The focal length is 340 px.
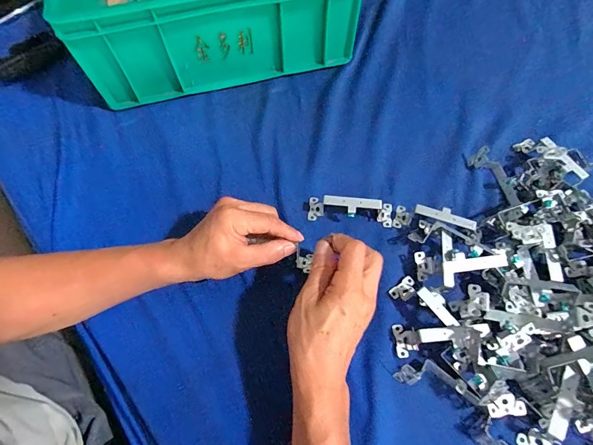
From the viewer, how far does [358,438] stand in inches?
13.14

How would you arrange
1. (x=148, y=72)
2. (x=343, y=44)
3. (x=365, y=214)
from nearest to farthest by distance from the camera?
(x=365, y=214) → (x=148, y=72) → (x=343, y=44)

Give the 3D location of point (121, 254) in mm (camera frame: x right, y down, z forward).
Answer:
(-184, 34, 354)

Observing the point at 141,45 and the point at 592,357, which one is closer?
the point at 592,357

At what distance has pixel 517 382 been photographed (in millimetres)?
330

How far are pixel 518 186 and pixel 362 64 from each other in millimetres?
303

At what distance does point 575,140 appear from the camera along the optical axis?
46.8 cm

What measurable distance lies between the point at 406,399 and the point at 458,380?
0.054 m

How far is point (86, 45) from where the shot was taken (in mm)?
422

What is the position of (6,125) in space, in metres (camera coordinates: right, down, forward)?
(-0.460, -0.154, 0.534)

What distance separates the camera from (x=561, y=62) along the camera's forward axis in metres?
0.545

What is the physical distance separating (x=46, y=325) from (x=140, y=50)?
1.158 feet

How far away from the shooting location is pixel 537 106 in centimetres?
50.1

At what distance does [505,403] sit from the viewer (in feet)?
1.012

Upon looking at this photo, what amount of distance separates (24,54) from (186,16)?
1.075ft

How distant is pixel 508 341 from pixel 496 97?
38.9 cm

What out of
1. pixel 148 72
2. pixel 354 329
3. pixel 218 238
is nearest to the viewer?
pixel 354 329

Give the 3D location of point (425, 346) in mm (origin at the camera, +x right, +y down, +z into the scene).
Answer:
(136, 131, 357)

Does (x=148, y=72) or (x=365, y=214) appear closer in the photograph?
(x=365, y=214)

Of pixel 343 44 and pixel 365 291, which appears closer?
pixel 365 291

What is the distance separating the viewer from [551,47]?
0.563 metres

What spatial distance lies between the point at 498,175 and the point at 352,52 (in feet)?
0.973

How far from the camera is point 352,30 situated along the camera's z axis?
0.516 m
